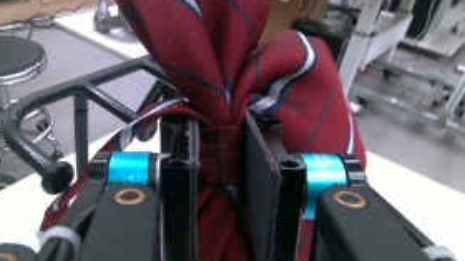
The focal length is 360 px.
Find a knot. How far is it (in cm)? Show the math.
Location: (220, 138)
Edge pixels: (221, 127), (221, 183)
Apparent span = 183 - 127 = 56 px
Real span ~ 1.6 cm
Depth = focal length * real span / apparent span = 360 * 1.6 / 56 = 10.3 cm
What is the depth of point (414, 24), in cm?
279.1
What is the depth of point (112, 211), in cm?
6.7
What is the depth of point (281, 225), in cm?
8.2
